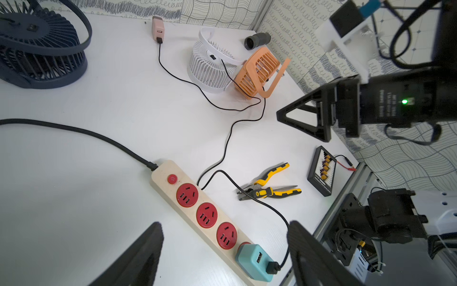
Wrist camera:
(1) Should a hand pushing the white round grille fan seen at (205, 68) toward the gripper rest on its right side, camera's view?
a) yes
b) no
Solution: b
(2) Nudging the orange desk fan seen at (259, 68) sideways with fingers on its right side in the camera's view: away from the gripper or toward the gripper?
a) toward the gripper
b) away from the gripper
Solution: a
